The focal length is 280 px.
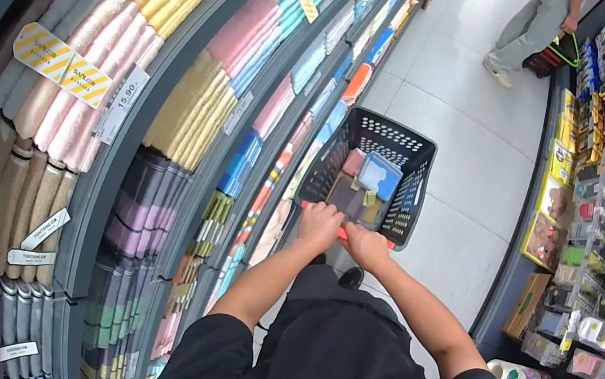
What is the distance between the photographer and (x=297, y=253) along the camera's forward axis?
1.691 feet

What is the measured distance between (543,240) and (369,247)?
1.559 meters

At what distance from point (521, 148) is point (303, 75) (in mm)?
1865

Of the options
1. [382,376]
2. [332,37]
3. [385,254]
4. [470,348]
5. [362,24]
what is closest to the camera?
[382,376]

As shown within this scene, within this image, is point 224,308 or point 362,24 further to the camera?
point 362,24

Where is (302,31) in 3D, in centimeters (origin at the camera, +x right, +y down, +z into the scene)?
(-1.5, -38.9, 60.3)

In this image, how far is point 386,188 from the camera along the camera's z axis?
4.548 ft

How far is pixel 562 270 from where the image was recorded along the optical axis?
0.934m

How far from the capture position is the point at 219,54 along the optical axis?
0.463 meters

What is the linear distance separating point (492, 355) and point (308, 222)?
57.85 inches

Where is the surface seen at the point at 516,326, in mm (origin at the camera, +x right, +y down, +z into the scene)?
(1191, 757, 1065)

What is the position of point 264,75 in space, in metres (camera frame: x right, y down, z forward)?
(-0.092, -0.260, 0.589)

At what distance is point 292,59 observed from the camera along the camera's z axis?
630 mm

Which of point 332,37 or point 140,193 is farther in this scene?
point 332,37

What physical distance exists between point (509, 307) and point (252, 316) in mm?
1644

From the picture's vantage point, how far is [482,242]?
1.450m

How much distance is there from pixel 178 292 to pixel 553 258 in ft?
6.808

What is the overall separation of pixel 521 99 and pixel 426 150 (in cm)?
159.4

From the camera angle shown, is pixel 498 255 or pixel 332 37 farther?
pixel 498 255

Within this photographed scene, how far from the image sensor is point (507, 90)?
5.592 ft

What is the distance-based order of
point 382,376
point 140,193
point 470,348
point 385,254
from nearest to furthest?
point 382,376
point 470,348
point 140,193
point 385,254

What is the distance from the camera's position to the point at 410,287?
0.447 m

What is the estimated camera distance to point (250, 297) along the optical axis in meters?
0.396
